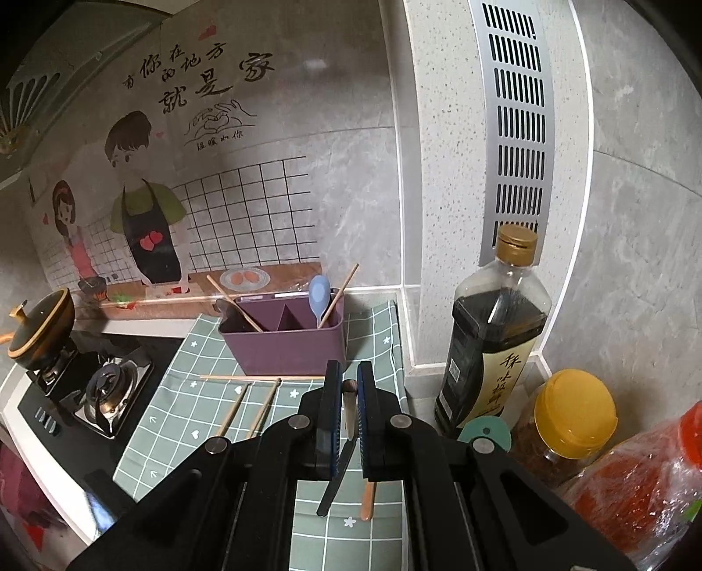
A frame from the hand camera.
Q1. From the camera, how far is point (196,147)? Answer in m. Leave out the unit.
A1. 0.366

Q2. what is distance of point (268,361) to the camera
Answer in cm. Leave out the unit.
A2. 39.9

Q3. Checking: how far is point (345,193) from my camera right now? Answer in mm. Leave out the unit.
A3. 414

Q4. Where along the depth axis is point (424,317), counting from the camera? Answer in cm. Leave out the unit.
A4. 30.3

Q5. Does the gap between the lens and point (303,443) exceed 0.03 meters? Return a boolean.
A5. true

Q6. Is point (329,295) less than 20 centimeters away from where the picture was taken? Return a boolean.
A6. false

